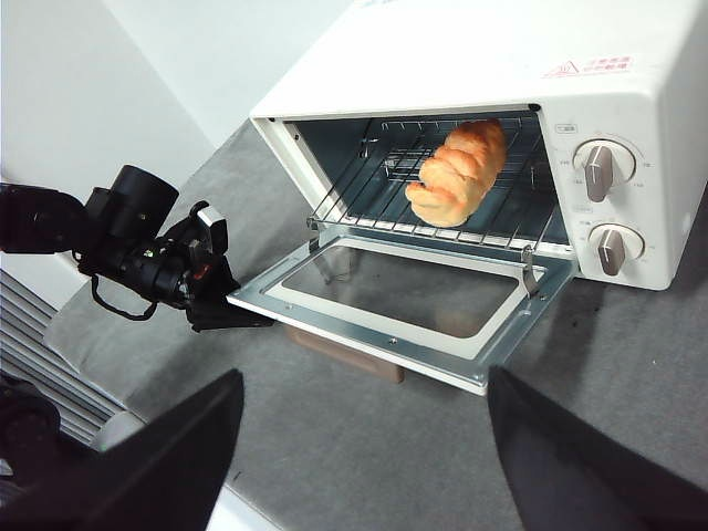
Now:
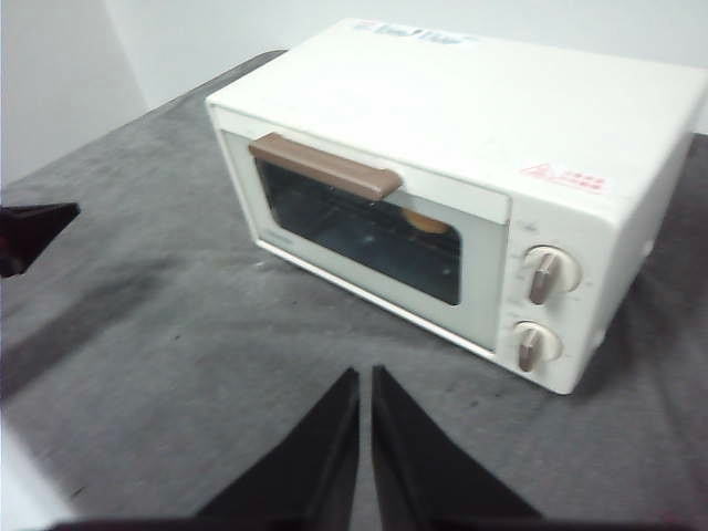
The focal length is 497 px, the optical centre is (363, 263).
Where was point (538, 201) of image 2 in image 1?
[567, 99]
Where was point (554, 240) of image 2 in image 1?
[596, 132]
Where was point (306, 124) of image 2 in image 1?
[338, 105]
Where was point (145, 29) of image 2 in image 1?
[195, 80]
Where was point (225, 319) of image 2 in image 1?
hidden
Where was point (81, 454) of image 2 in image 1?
hidden
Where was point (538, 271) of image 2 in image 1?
[587, 167]
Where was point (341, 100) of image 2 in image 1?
[364, 73]
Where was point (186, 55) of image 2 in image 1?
[236, 92]
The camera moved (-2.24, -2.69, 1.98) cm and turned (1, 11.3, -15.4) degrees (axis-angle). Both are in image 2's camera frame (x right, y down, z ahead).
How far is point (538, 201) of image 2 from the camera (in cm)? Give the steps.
In image 1: (567, 99)
Lens distortion: small
Corrected for the turn = (567, 99) rotated by (-1, -11.3, 15.4) degrees = (492, 162)
Disparity in x = 492 - 538 = -46 px
Pixels from centre = 492 - 363 = 129 px
Depth = (focal length · move right - pixels from centre · move ahead) / disparity = (497 · (-2.24) - 129 · 1.98) / (-46) = (-1113.28 - 255.42) / (-46) = -1368.7 / (-46) = 29.8 cm
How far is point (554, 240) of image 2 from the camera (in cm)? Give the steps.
In image 1: (596, 132)
Lens distortion: small
Corrected for the turn = (596, 132) rotated by (-1, -11.3, 15.4) degrees = (508, 199)
Disparity in x = 508 - 554 = -46 px
Pixels from centre = 508 - 363 = 145 px
Depth = (focal length · move right - pixels from centre · move ahead) / disparity = (497 · (-2.24) - 145 · 1.98) / (-46) = (-1113.28 - 287.1) / (-46) = -1400.38 / (-46) = 30.4 cm
